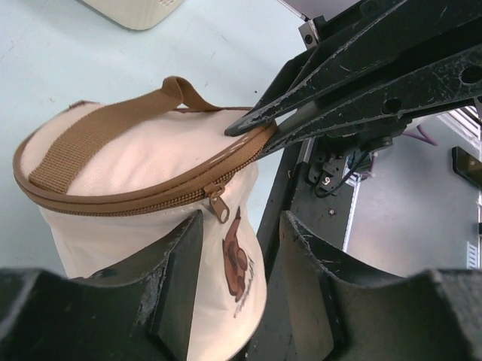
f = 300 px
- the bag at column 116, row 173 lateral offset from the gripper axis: 59mm to the left
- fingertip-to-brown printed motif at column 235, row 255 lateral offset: 4mm to the left
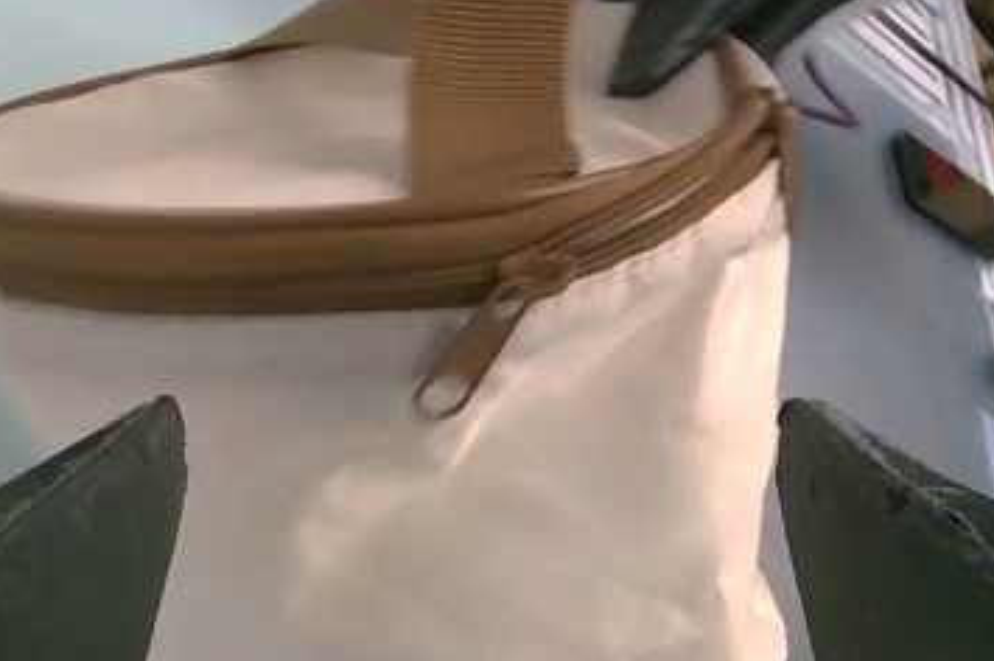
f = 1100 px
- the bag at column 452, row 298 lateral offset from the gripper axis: 3mm to the left
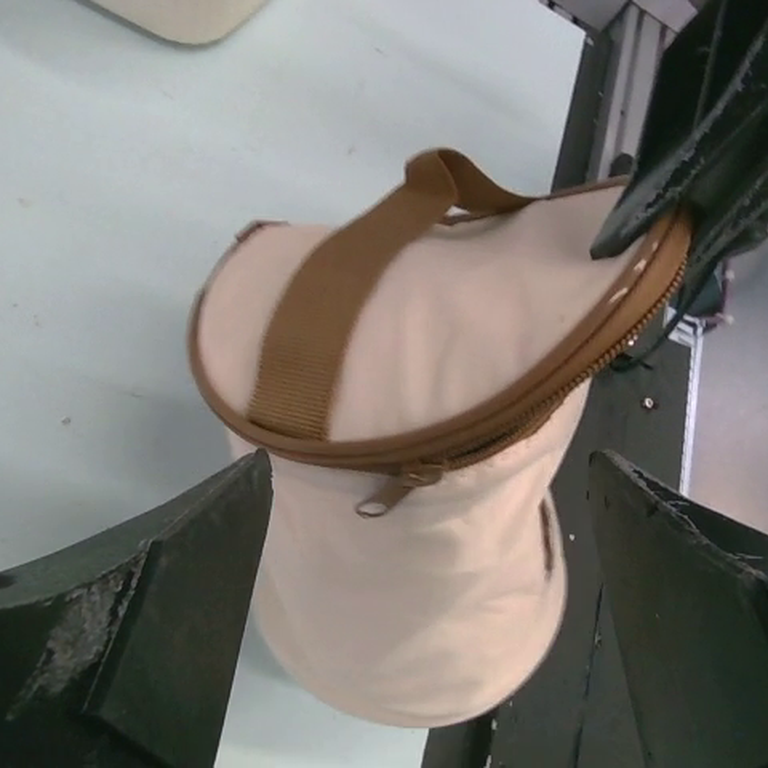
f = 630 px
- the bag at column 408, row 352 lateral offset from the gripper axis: 4mm to the left
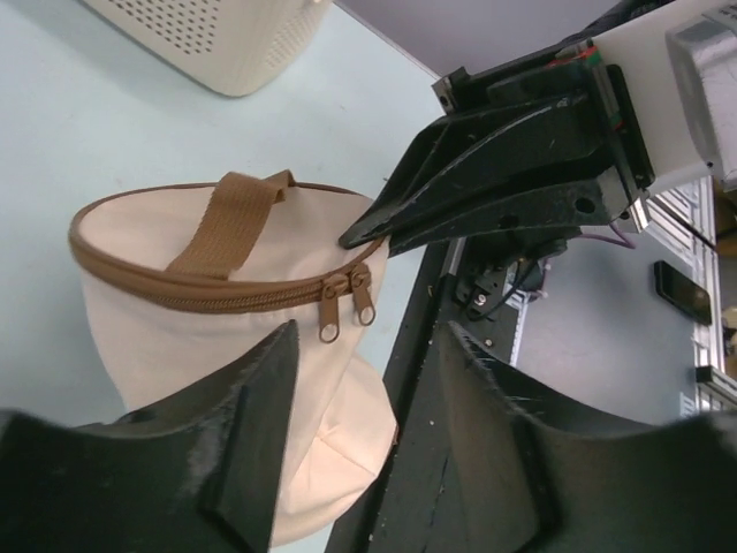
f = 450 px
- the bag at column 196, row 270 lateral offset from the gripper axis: 70mm to the left
